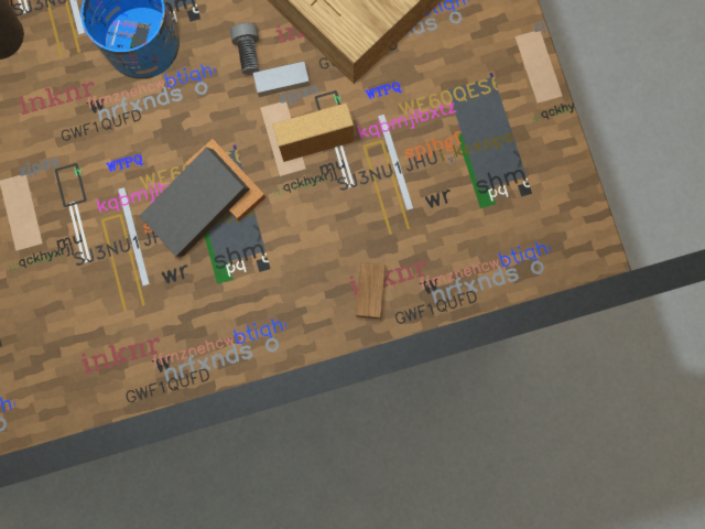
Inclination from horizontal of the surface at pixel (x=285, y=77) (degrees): 0
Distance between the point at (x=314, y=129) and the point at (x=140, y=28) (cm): 25.3
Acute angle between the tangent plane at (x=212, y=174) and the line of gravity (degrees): 76
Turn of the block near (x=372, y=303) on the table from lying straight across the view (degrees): 84
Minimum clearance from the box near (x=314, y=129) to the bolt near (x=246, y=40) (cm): 8.1
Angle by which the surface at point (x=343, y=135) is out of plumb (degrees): 0
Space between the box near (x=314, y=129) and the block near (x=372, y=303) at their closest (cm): 13.6
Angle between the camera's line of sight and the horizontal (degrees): 82
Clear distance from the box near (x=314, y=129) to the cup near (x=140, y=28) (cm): 15.2
